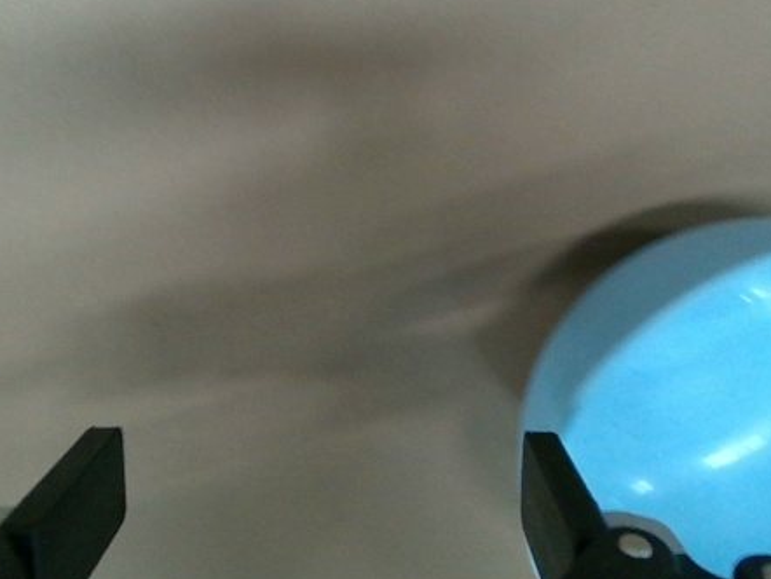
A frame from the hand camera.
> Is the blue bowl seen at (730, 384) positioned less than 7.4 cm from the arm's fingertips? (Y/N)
N
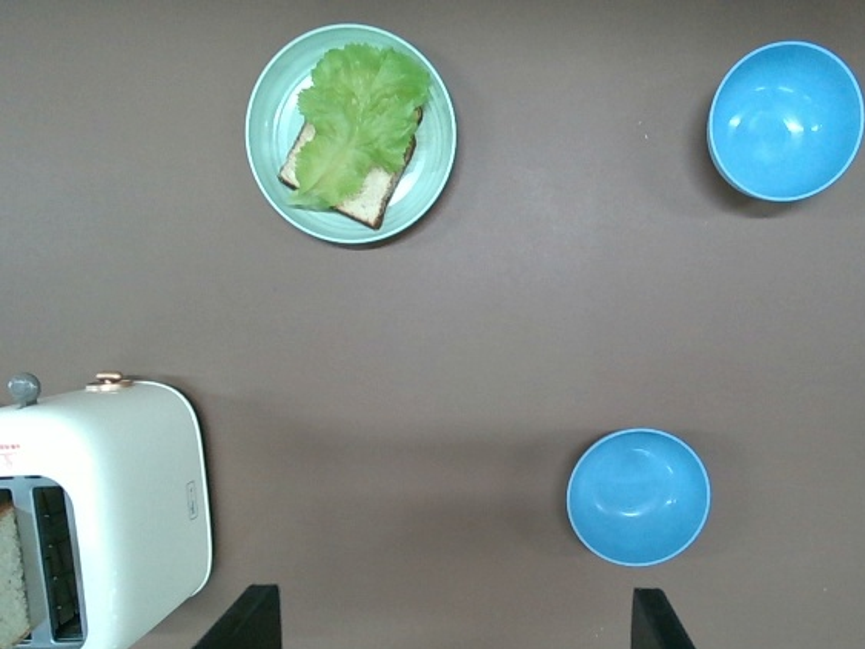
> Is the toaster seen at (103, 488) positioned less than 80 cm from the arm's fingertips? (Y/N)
Y
